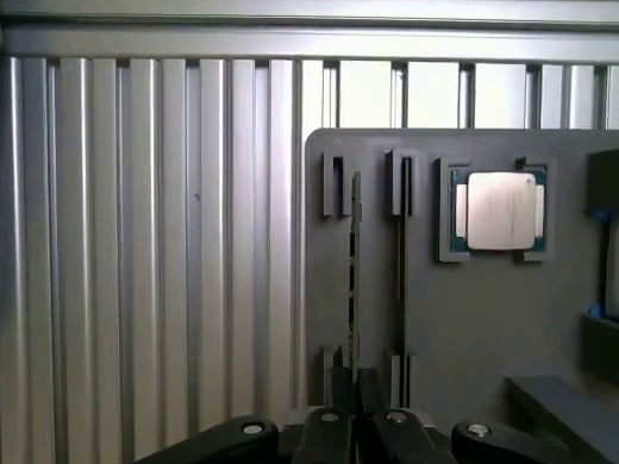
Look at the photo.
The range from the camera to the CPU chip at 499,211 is 25.4cm.
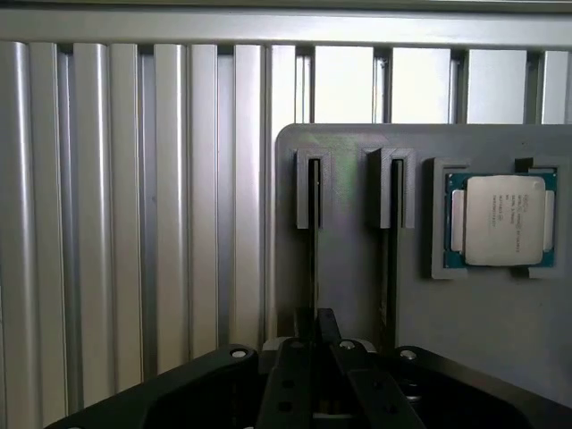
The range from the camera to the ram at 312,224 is 15.5cm.
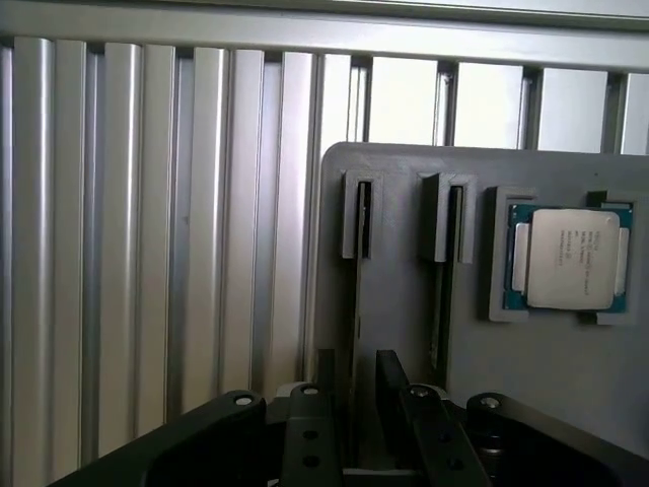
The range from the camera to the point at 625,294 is 17.0cm.
